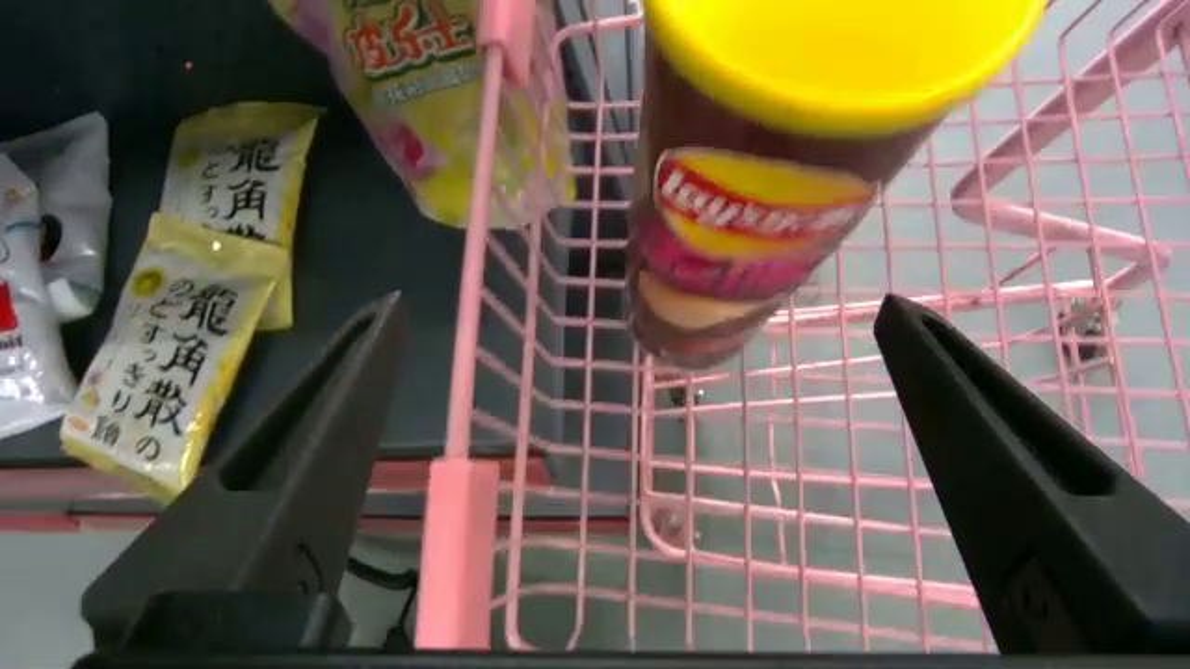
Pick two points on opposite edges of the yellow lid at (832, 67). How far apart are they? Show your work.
Actual size ≈ 5.7 cm
Opposite edges: (675, 67), (1003, 67)
Size in pixels = 1003 - 675 = 328 px
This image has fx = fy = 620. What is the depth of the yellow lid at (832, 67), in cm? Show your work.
Depth = focal length · actual size / size in pixels = 620 · 5.7 / 328 = 10.8 cm
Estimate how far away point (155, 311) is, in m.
0.46
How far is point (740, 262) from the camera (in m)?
0.17
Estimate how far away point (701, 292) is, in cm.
19.7
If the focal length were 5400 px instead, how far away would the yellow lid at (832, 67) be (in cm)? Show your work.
Depth = focal length · actual size / size in pixels = 5400 · 5.7 / 328 = 93.8 cm
